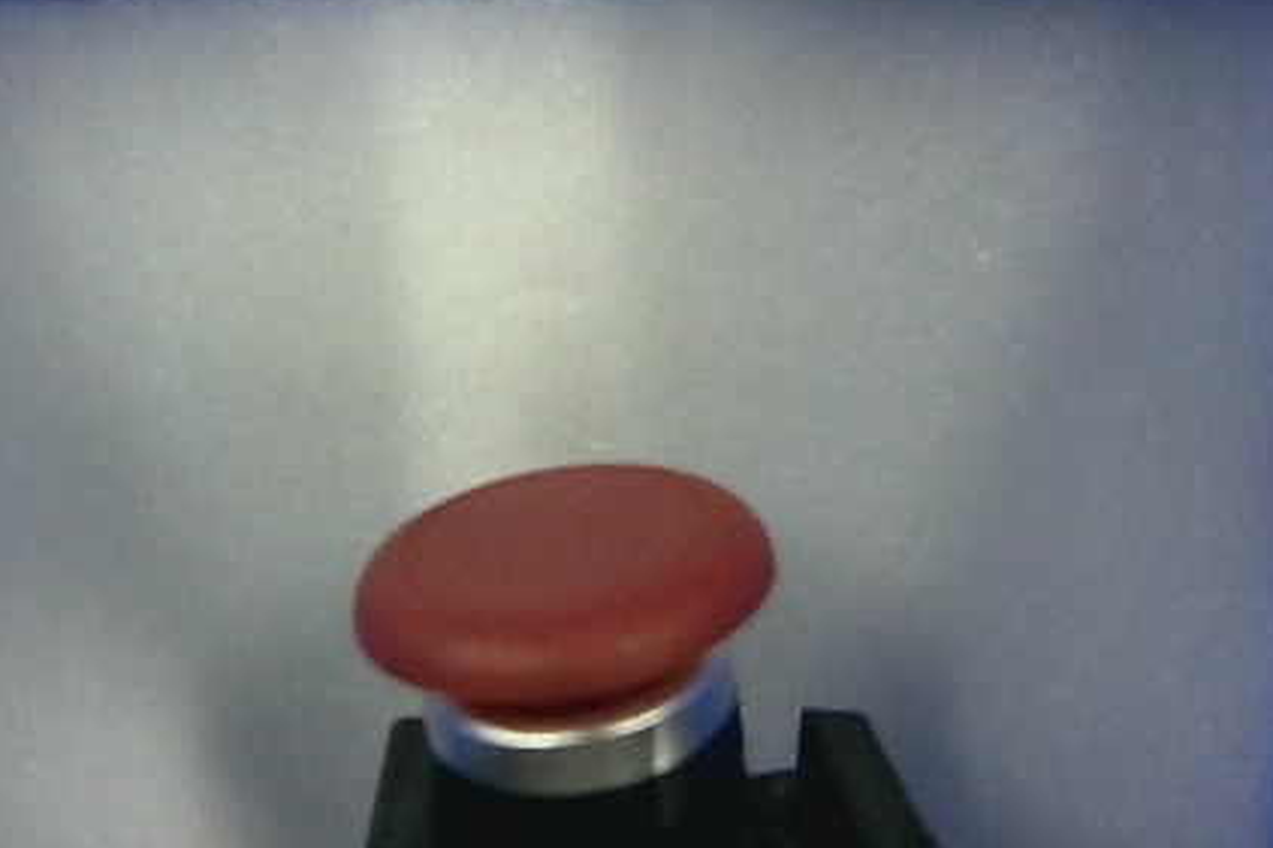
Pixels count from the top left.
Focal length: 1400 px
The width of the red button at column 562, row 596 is 0.040 metres.
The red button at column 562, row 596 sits 0.130 metres from the camera.
